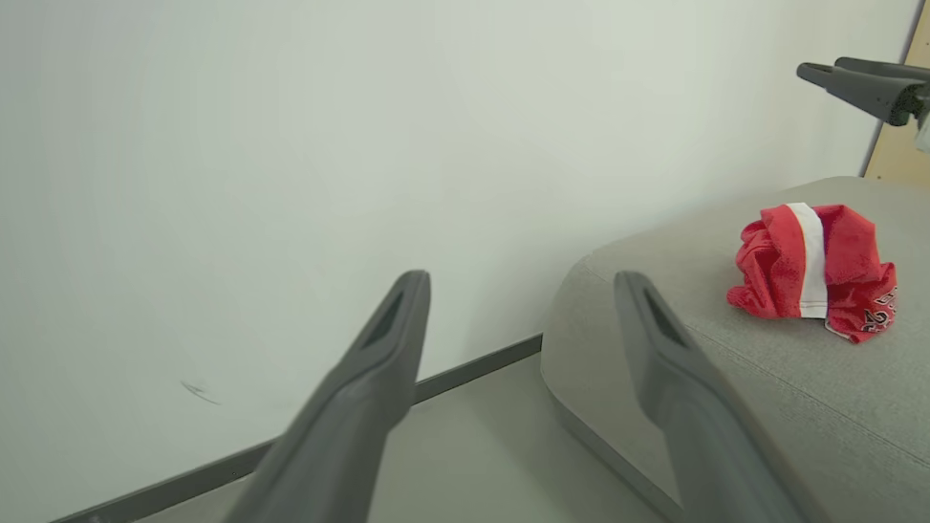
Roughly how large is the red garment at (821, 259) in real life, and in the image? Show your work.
Actual size ≈ 12.4 cm
Endpoints: (806, 316), (837, 206)
Size in the image = √((837 - 806)² + (316 - 206)²) = 114 px
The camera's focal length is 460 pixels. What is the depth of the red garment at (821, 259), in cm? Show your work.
Depth = focal length × actual size / size in the image = 460 × 12.4 / 114 = 50.0 cm
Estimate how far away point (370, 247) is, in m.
0.712
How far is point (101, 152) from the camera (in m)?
0.486
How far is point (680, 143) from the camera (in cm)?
104.8
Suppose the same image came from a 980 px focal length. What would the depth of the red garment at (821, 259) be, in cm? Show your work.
Depth = focal length × actual size / size in the image = 980 × 12.4 / 114 = 106.6 cm
